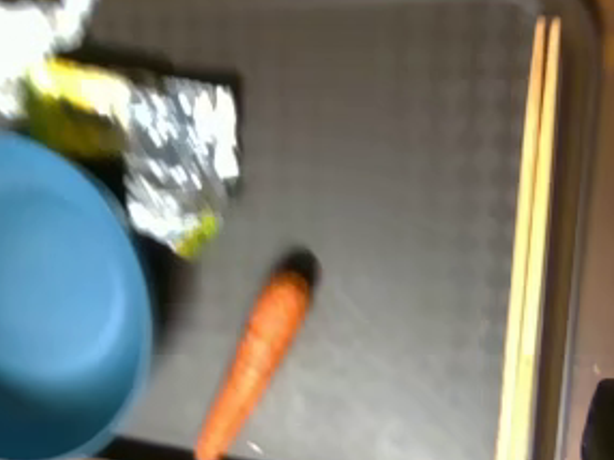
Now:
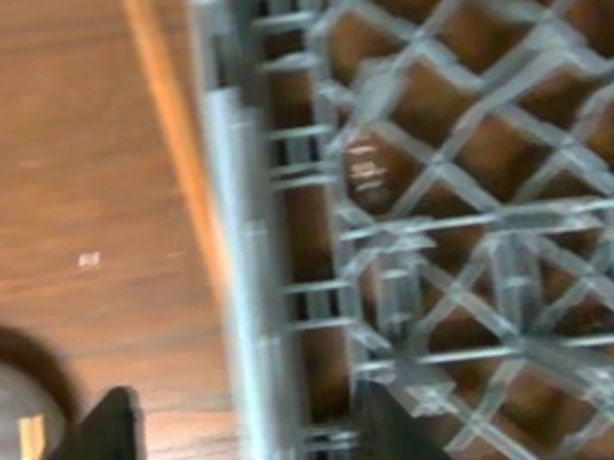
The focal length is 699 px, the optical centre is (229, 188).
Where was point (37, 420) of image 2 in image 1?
[550, 31]
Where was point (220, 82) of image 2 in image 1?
out of view
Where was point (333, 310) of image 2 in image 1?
out of view
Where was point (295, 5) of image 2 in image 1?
out of view
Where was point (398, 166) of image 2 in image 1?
out of view
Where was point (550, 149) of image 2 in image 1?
out of view
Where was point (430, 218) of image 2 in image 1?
out of view
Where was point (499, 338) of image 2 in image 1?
out of view
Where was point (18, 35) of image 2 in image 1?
out of view
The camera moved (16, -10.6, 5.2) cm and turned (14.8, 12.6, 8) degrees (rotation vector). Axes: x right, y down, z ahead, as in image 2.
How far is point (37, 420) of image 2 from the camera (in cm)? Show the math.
In image 1: (550, 31)
Lens distortion: small
Corrected for the turn = (550, 31) rotated by (-14.8, -12.6, -8) degrees = (362, 190)
Disparity in x = 362 − 37 = 325 px
Pixels from centre = 362 − 229 = 133 px
Depth = (focal length × move right − pixels from centre × move ahead) ÷ disparity = (699 × 16 − 133 × 5.2) ÷ 325 = (11184 − 691.6) ÷ 325 = 10492.4 ÷ 325 = 32.3 cm
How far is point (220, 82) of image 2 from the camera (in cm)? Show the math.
In image 1: out of view, so can't triangulate
Depth ≈ 23.0 cm
